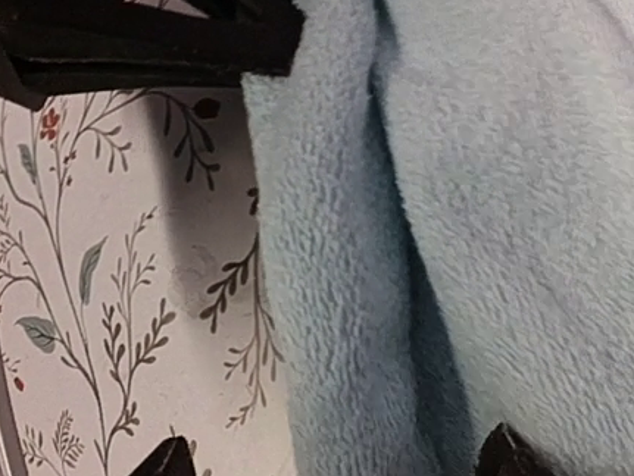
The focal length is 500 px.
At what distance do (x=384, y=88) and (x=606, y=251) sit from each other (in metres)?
0.066

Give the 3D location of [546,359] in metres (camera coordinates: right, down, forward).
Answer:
(0.051, 0.028, 0.101)

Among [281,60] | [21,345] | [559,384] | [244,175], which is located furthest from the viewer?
[21,345]

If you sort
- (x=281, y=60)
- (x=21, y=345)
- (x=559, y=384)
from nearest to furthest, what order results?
1. (x=559, y=384)
2. (x=281, y=60)
3. (x=21, y=345)

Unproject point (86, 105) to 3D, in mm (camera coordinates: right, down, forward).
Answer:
(-99, -56, 194)

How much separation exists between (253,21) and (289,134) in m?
0.034

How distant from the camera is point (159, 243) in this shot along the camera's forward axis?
16.6 cm

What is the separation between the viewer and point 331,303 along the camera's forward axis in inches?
4.26

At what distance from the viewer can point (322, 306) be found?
0.356ft

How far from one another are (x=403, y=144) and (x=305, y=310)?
0.045 m

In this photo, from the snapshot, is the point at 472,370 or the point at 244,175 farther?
the point at 244,175

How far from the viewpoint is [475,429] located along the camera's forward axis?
0.110 meters

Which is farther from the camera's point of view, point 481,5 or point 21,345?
point 21,345

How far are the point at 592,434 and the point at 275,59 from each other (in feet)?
0.389

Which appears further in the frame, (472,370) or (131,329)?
(131,329)

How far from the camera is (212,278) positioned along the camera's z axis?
0.155 m

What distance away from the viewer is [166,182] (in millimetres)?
167

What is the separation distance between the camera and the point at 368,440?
104mm

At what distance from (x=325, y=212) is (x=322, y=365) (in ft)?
0.110

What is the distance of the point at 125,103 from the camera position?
18.2 cm

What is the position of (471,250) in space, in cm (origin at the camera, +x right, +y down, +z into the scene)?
(3.5, 0.3, 11.1)

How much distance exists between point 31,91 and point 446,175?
12.1 centimetres

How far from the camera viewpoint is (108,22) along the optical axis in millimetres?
101
